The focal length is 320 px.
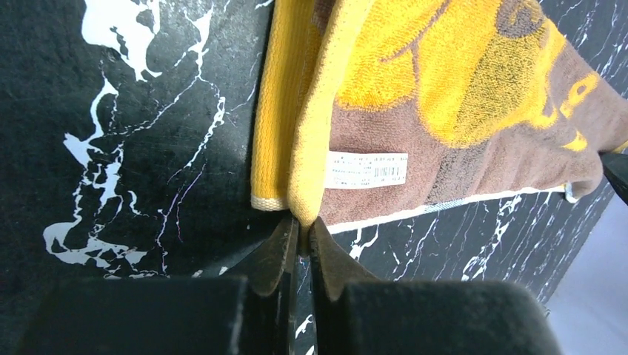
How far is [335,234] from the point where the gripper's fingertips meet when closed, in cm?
3.1

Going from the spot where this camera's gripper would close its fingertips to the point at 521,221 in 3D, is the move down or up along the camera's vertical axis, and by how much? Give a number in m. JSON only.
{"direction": "down", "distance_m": 0.027}

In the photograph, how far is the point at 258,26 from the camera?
105mm

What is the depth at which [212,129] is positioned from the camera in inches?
4.36

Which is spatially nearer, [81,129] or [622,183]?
[81,129]

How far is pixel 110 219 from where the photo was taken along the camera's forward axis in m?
0.104

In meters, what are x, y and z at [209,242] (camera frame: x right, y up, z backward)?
(-0.040, -0.025, -0.129)

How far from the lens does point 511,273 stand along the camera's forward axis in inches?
16.61

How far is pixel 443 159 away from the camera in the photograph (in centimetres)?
18.9

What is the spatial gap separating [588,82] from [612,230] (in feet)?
1.842

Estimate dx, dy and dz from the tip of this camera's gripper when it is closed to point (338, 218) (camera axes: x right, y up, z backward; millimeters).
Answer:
(17, 0, -9)

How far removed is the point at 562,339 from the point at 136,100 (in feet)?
3.191

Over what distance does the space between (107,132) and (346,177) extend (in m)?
0.093

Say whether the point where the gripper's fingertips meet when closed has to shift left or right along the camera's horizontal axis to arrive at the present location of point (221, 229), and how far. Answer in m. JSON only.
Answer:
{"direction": "left", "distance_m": 0.033}

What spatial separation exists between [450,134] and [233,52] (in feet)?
0.435

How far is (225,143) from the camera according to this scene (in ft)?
0.379

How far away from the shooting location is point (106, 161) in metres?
0.096

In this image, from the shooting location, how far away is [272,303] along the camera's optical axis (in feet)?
0.188

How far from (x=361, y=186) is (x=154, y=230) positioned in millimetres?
91

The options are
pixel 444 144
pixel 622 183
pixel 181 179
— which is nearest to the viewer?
pixel 181 179

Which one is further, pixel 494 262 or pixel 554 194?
pixel 554 194

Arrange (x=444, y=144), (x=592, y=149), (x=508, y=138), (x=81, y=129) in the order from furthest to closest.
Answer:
(x=592, y=149) → (x=508, y=138) → (x=444, y=144) → (x=81, y=129)

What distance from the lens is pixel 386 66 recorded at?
13.4 cm

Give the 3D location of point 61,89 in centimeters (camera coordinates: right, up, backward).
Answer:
(-6.5, 2.4, -8.3)

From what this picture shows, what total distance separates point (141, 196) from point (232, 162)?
3.3cm

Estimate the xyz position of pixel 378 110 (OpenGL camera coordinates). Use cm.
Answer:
(3.1, 3.1, -14.1)

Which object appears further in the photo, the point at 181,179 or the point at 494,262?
the point at 494,262
